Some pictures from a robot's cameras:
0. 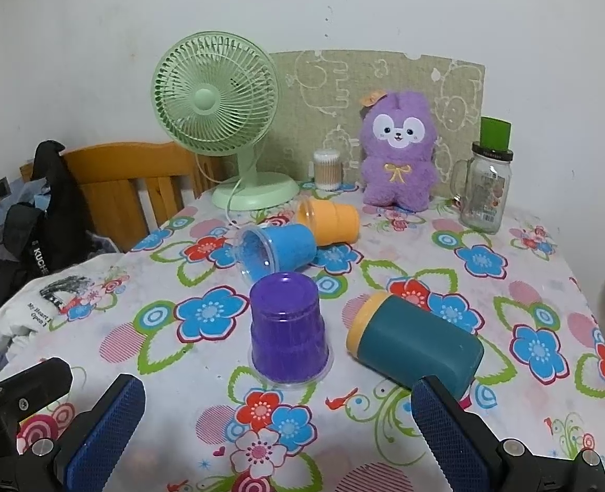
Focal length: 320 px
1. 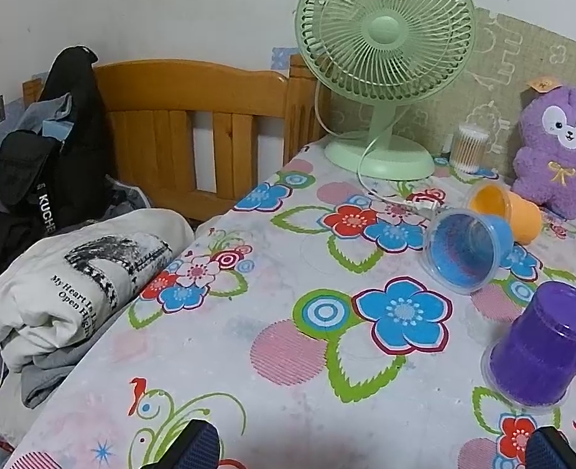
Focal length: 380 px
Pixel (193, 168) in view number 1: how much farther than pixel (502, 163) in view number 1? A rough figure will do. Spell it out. Twenty-seven centimetres.
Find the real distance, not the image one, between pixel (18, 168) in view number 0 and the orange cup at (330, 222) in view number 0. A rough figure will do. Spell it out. One hundred forty-one centimetres.
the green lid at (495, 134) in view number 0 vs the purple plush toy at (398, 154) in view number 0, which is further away The purple plush toy.
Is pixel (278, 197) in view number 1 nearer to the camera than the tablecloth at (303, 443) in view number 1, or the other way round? The tablecloth at (303, 443) in view number 1.
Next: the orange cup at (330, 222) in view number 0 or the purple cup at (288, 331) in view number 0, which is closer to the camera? The purple cup.
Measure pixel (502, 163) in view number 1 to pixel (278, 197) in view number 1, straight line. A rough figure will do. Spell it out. Forty-one centimetres.
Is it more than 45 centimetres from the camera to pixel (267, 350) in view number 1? No.
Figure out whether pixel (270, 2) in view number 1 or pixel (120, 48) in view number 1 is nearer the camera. Pixel (270, 2) in view number 1.
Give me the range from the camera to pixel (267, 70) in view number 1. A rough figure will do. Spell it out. Seventy centimetres.
